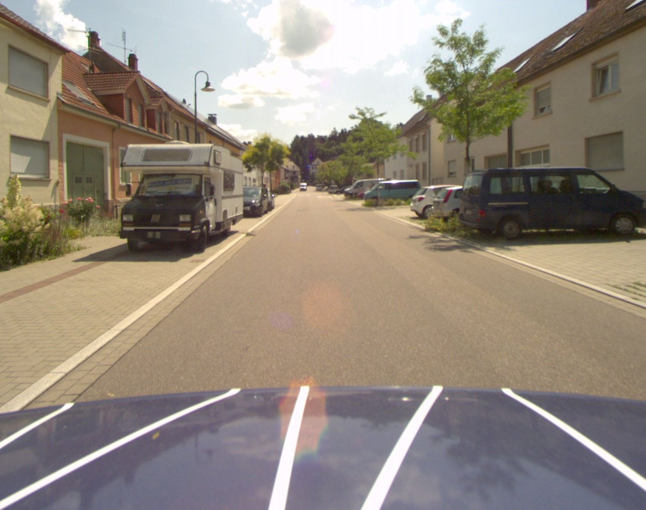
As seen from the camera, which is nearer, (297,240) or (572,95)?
(297,240)

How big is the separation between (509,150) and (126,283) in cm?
2262

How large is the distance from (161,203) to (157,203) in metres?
0.10

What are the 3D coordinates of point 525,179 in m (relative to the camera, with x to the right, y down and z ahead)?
(5.40, -2.08, 10.63)

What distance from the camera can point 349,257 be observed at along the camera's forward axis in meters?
9.04

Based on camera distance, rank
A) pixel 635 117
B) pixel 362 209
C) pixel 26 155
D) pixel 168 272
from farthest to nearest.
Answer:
1. pixel 362 209
2. pixel 635 117
3. pixel 26 155
4. pixel 168 272

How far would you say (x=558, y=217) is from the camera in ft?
35.0

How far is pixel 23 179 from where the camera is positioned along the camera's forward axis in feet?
40.3

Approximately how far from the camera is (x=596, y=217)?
10.7 m

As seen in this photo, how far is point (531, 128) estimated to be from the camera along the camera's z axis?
20607mm

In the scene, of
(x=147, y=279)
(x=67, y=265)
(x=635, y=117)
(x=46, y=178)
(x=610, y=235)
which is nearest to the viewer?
(x=147, y=279)

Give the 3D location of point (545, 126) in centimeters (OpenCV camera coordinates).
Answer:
(1114, -651, 1955)

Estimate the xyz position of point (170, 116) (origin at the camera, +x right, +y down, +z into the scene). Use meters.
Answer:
(-10.01, -9.00, 24.06)

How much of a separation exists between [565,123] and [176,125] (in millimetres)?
23053

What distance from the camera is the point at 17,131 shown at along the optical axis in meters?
11.6

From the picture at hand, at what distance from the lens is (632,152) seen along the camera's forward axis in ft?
48.0

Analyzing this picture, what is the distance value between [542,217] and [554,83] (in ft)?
39.0

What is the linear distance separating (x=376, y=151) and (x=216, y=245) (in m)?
21.0

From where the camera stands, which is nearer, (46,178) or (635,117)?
(46,178)

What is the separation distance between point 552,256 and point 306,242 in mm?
6083

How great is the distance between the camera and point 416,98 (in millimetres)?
13644

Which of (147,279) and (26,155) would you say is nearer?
(147,279)

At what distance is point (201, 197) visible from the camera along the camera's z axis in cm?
1029
